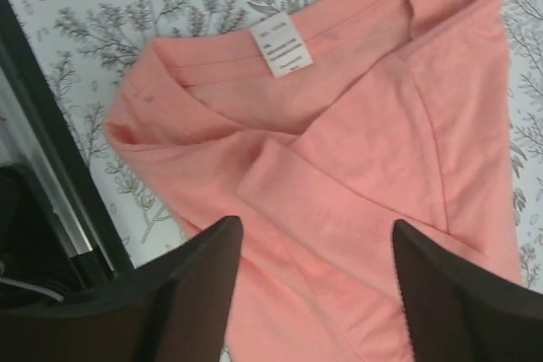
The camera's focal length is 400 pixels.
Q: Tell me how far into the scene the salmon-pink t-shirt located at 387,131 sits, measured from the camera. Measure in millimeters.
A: Around 267 mm.
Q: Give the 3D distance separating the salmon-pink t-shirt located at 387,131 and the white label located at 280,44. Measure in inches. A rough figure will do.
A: approx 4 in
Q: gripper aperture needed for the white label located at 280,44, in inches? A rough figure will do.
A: About 1 in.
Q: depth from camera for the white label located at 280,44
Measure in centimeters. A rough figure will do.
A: Depth: 24 cm.
